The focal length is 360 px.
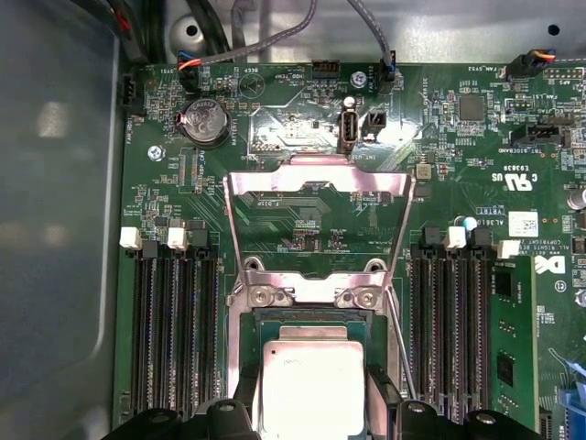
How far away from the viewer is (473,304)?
15.6 cm

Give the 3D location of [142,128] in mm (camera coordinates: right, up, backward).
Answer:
(-72, 45, -171)

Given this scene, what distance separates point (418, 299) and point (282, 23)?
15.3 cm

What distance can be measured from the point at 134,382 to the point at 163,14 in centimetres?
18.6

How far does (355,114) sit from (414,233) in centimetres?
5.9

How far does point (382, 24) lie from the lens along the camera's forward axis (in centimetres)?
18.4

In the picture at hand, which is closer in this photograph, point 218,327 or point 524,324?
point 524,324

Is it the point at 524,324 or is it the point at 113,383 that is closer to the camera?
the point at 524,324

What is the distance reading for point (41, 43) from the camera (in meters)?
0.121

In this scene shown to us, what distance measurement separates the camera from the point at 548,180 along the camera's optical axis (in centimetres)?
16.3

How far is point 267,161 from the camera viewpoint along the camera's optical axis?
0.552ft

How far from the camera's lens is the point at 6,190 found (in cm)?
10.8

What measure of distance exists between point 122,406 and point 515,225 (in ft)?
0.643

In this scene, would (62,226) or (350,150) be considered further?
(350,150)

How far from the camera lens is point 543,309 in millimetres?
160

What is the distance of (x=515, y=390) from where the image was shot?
0.136 m

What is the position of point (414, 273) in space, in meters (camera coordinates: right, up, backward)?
(0.054, -0.022, -0.161)
